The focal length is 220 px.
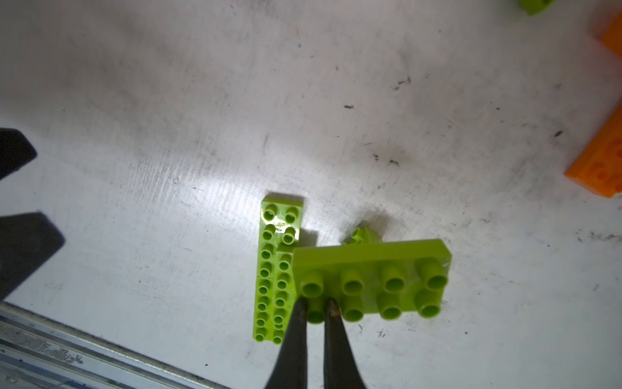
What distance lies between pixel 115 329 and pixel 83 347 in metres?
0.046

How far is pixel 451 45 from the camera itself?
14.9cm

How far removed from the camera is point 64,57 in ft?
0.488

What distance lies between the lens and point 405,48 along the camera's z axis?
14.9 centimetres

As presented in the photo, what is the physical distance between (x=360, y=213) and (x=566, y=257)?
0.190 metres

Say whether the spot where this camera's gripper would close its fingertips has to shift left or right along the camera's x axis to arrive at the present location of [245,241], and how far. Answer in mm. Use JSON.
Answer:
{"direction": "left", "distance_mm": 61}

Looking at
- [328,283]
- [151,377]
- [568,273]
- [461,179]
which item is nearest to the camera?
[328,283]

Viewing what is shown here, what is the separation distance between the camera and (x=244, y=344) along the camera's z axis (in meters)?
0.214

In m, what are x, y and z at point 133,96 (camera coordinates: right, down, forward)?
(-0.131, -0.062, 0.155)

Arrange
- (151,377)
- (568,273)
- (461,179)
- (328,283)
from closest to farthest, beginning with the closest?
(328,283), (461,179), (568,273), (151,377)

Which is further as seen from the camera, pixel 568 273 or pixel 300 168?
pixel 568 273

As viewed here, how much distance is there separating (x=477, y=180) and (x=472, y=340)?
154 mm

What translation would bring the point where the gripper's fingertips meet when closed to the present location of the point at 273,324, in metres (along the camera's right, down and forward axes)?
(-0.039, 0.060, 0.097)

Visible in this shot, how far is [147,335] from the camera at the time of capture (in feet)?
0.693

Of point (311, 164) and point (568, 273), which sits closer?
point (311, 164)

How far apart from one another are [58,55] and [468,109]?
0.289 m

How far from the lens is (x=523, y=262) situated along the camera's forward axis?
193 mm

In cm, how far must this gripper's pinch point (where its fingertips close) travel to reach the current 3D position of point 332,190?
9.4

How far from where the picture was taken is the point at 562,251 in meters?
0.190

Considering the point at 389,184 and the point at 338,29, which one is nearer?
the point at 338,29

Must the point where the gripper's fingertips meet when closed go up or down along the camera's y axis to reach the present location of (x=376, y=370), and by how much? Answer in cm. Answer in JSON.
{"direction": "down", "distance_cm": 12.3}

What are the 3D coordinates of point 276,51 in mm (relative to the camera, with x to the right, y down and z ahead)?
(-27, -89, 149)

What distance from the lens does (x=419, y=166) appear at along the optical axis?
0.557ft

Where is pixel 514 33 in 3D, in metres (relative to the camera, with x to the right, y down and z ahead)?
(0.134, -0.099, 0.147)

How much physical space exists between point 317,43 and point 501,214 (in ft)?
0.633

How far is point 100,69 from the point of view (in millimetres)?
151

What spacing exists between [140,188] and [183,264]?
0.069m
